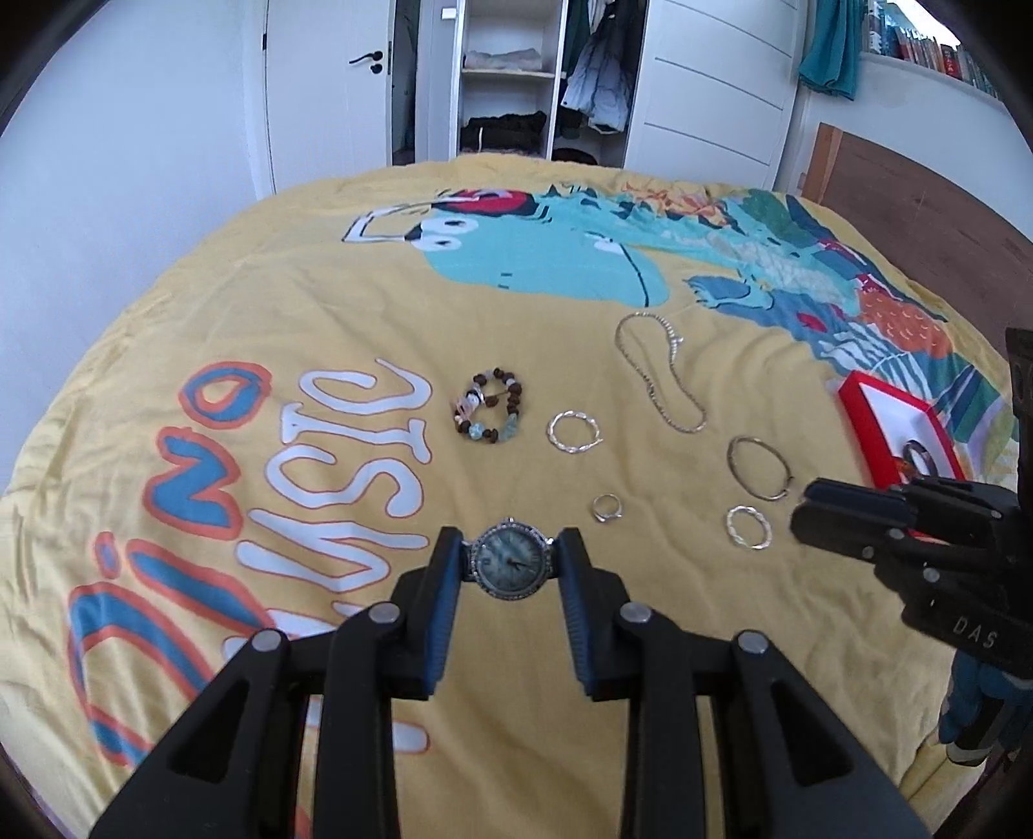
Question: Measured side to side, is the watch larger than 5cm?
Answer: No

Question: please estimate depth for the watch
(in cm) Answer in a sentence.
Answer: It's 11.2cm away.

